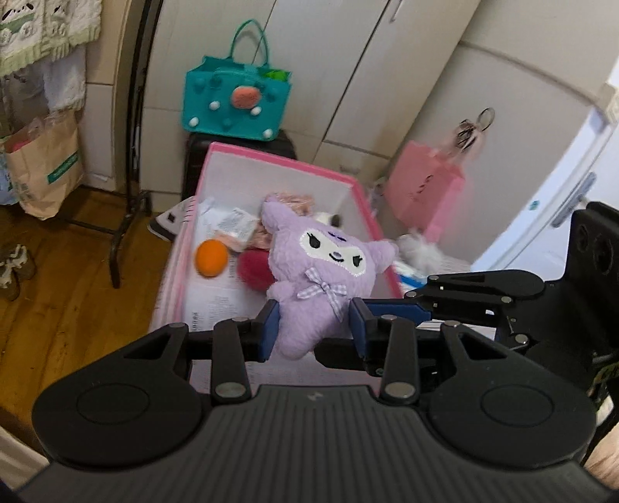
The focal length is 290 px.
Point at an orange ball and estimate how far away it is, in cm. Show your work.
Pixel: (211, 257)
Endpoints: (208, 278), (214, 239)
Size in the image = sqrt((214 - 208)**2 + (278 - 239)**2) = 39 px
Actual size ~ 4.4 cm
Distance from the camera = focal length * actual size / size in the image = 290 * 4.4 / 39 = 32.7 cm
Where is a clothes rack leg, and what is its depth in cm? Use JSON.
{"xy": [128, 209], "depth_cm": 89.9}
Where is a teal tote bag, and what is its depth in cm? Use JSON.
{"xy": [236, 98], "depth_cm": 69.2}
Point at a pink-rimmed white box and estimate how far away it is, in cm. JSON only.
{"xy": [286, 160], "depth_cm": 35.7}
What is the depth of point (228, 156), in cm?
33.7
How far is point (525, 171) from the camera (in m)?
0.62
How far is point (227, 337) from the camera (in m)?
0.09
